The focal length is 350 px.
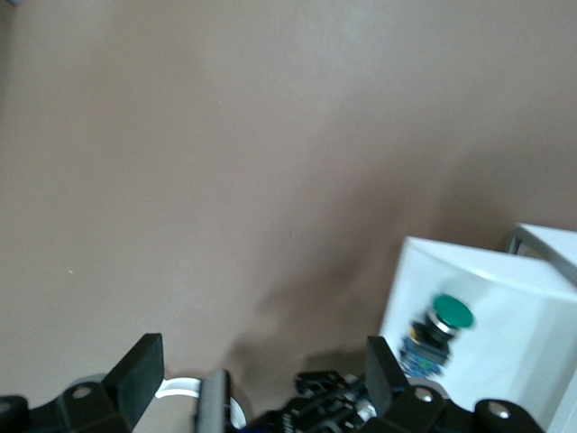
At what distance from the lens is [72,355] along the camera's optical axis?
1.769 feet

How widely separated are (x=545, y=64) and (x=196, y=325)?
488mm

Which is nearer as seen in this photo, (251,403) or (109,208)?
(109,208)

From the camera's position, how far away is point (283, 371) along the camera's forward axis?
0.48 metres

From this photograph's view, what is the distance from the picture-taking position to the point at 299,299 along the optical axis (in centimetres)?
43.6

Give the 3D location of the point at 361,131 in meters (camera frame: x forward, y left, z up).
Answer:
(0.357, -0.072, 0.089)

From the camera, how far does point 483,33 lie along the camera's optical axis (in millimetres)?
311

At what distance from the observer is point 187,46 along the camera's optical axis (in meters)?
0.36

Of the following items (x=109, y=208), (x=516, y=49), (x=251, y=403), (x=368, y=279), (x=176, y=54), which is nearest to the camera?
(x=516, y=49)

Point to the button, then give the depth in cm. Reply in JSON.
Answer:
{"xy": [436, 328], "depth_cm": 31.1}

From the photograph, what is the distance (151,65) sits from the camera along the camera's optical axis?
0.37m

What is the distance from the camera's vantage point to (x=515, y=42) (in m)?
0.31

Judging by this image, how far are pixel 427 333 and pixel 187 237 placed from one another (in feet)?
0.95

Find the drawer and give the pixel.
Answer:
(505, 298)

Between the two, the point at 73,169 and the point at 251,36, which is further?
the point at 73,169

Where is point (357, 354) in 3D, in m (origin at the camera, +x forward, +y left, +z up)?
(0.449, -0.086, -0.176)

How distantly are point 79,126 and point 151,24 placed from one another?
0.488ft

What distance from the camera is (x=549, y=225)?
35.7 centimetres

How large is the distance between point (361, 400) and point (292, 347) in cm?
17.2
